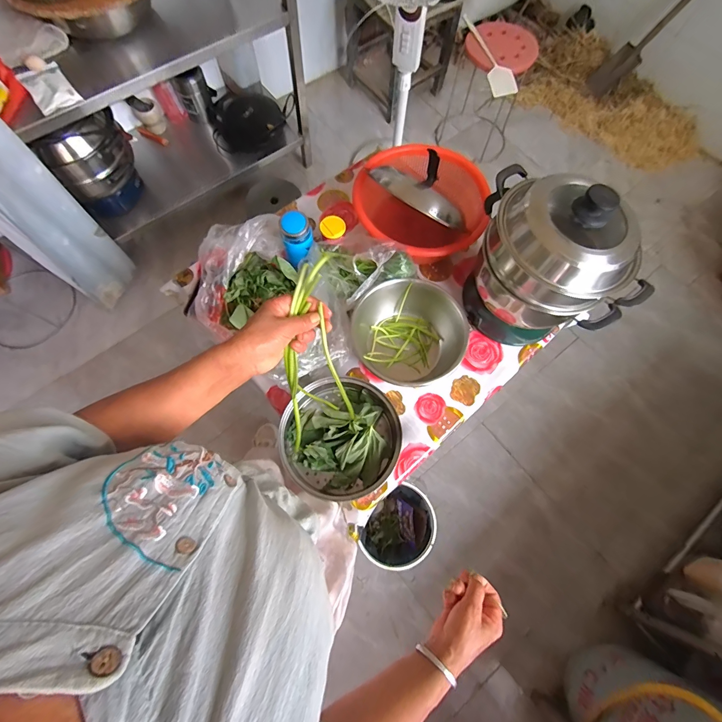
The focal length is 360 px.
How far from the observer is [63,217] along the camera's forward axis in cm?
129.2

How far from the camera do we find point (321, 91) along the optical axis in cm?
223.2

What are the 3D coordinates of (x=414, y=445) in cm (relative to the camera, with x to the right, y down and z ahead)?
(13.0, 20.5, 87.1)

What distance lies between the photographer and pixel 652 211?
1.785 m

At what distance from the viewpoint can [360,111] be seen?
6.938 feet

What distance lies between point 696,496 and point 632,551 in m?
0.304

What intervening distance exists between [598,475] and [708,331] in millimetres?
871

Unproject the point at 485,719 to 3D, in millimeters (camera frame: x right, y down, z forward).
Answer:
(426, 1220, 1222)

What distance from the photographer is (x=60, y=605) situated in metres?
0.189

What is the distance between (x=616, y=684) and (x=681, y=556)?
0.490 metres

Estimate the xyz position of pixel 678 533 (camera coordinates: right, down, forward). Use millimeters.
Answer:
(1067, 579, 1206)

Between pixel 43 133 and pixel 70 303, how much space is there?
2.641ft

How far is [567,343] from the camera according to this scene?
5.181 feet

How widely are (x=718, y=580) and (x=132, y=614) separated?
1543 millimetres

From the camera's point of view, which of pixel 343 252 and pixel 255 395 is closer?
pixel 343 252

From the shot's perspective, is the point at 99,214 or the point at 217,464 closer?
the point at 217,464

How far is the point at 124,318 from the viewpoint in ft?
5.503

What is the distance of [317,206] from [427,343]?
0.566 metres

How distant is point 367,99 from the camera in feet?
7.081

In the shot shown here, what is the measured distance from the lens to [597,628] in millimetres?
1199

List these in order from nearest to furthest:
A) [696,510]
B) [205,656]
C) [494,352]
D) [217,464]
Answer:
[205,656], [217,464], [494,352], [696,510]

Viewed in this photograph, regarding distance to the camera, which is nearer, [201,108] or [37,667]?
[37,667]

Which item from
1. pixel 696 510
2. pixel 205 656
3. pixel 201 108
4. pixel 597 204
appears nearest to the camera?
pixel 205 656
